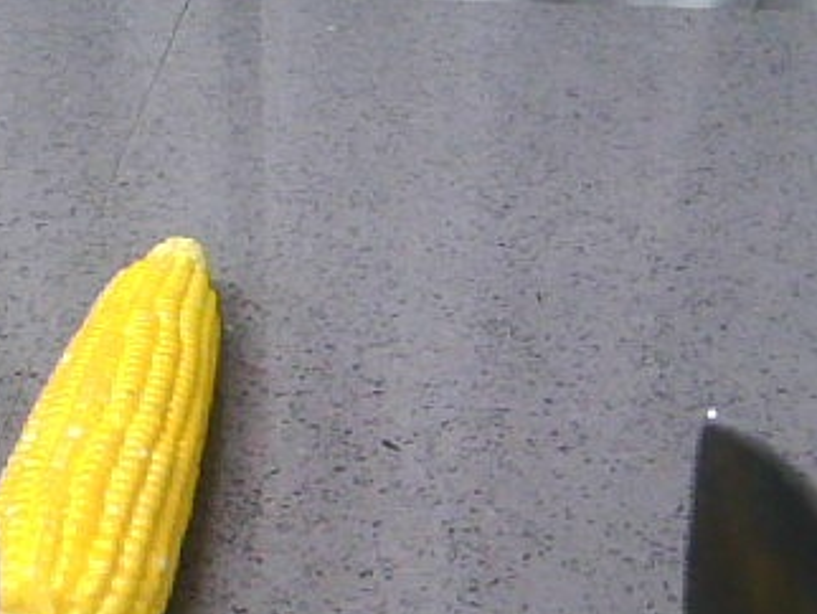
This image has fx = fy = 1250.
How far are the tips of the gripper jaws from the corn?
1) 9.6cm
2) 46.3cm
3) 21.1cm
3
